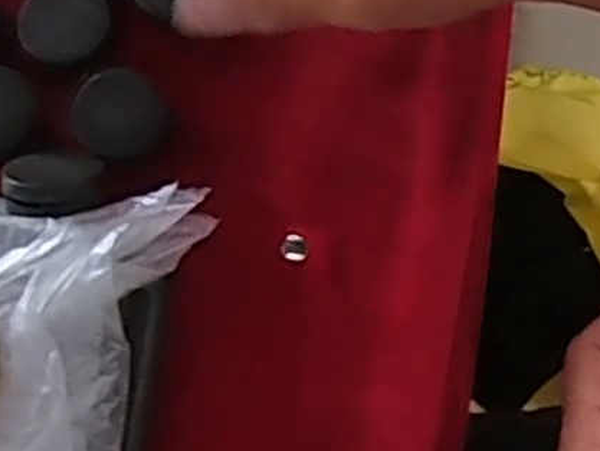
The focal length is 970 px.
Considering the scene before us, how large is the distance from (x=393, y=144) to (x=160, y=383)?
0.11 metres

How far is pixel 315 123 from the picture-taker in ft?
1.14

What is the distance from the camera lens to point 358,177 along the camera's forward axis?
34.2 centimetres

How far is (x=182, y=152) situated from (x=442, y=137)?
92 mm

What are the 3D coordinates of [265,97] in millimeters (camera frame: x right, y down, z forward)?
(-12, -46, 349)

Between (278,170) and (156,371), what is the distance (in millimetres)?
78

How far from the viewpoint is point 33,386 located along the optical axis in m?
0.30

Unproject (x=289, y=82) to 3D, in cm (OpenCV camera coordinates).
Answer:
(-0.4, -5.1, 34.8)

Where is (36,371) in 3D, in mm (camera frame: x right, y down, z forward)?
(-76, 42, 298)

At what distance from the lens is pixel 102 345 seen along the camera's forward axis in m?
0.32

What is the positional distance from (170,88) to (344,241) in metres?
0.08

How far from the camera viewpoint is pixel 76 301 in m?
0.31

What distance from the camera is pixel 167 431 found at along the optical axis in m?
0.33

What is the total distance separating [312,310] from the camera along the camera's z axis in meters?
0.33

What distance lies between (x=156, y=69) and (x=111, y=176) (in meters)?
0.04

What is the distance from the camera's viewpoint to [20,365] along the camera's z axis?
301 mm

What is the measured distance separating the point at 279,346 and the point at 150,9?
130 mm

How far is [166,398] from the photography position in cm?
33.5
